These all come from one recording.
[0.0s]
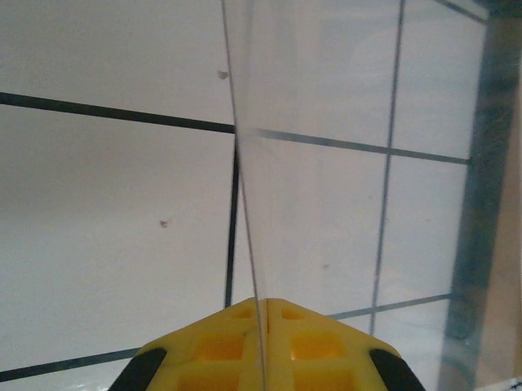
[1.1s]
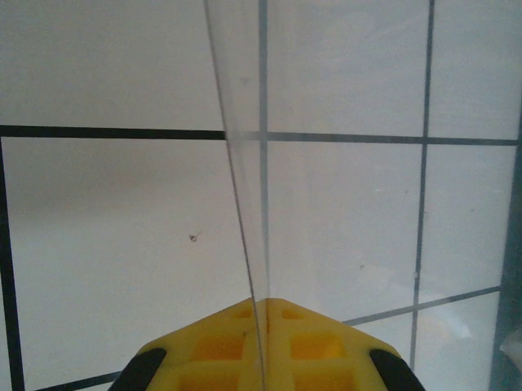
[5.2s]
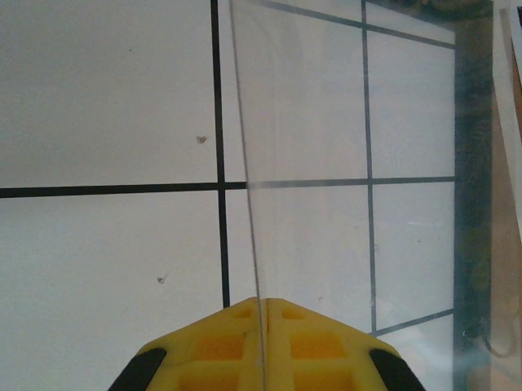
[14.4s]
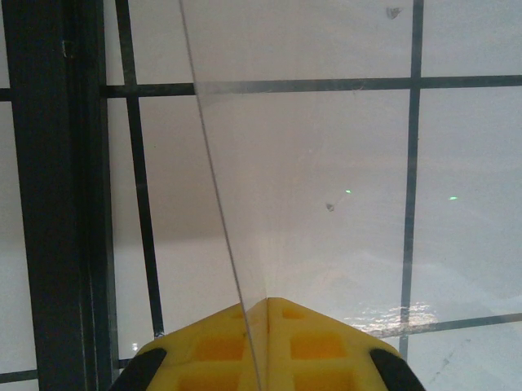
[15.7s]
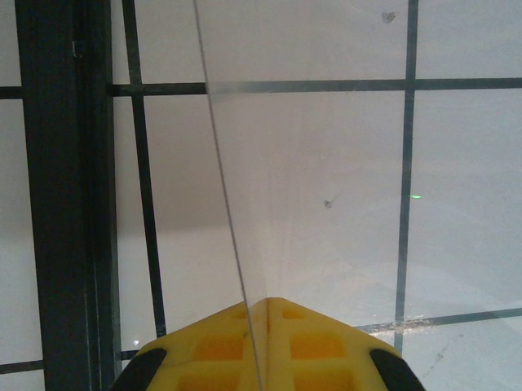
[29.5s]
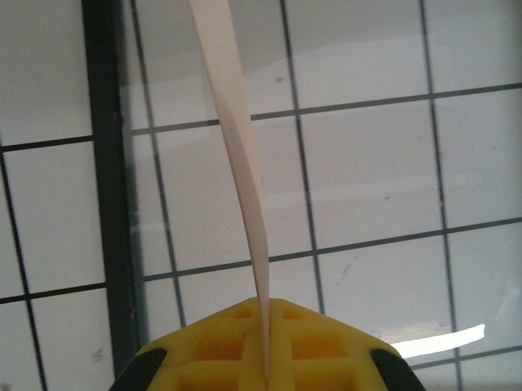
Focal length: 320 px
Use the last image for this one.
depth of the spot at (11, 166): 21.1cm
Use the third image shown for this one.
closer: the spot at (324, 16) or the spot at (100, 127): the spot at (100, 127)
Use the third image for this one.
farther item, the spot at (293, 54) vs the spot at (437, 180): the spot at (437, 180)
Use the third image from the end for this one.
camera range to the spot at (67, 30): 9.5cm
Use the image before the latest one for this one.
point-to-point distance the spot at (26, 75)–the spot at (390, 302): 15.6cm
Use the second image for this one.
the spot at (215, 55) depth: 13.3cm
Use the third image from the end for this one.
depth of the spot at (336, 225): 12.2cm
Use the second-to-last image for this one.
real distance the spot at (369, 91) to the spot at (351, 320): 9.4cm
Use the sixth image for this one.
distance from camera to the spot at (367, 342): 6.7cm
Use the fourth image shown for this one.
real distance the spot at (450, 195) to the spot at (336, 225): 4.7cm
